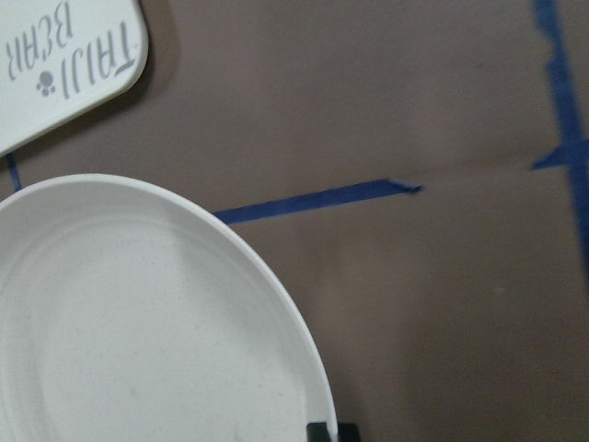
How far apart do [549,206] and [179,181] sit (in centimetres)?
22.0

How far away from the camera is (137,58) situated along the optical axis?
0.278 m

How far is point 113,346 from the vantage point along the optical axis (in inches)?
8.00

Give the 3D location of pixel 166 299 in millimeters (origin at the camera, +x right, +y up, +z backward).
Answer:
(-58, -36, -190)

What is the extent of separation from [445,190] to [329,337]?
4.42 inches

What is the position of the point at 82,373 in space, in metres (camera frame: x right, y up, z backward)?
(-0.106, -0.077, -0.212)

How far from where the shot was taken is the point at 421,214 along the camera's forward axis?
233mm

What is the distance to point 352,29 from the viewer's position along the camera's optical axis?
0.772 feet

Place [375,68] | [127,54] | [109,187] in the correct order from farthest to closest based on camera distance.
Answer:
[127,54] → [375,68] → [109,187]

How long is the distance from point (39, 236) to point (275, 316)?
0.390 ft

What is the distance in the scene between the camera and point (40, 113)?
0.319m

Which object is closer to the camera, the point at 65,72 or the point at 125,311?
the point at 125,311

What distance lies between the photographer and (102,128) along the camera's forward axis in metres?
0.307

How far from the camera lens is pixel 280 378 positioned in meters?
0.176

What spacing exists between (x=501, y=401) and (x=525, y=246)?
8.4 centimetres

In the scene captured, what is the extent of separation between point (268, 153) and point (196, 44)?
85 mm

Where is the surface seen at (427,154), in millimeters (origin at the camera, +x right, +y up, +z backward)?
(71, 35, -228)

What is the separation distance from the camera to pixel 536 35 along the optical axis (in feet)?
0.664

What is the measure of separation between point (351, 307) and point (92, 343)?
14.1 cm

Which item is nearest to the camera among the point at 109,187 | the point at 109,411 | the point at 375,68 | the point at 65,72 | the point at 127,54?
the point at 109,187

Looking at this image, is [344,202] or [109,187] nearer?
[109,187]

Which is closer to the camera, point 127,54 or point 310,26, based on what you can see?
point 310,26

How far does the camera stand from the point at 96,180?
179mm
